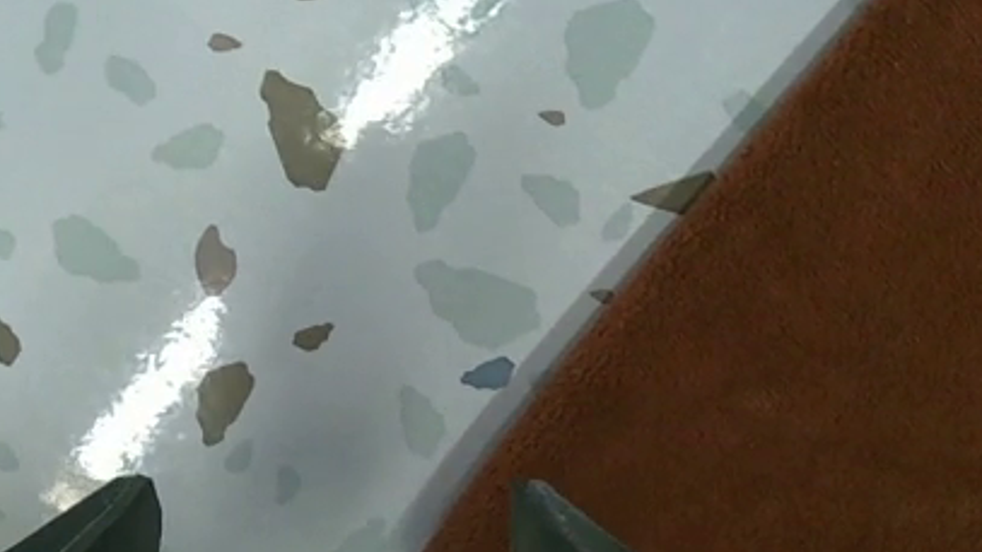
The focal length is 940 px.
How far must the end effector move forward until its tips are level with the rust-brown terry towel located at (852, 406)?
0.037 m
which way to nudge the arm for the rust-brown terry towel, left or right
right
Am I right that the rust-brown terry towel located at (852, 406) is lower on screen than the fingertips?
no
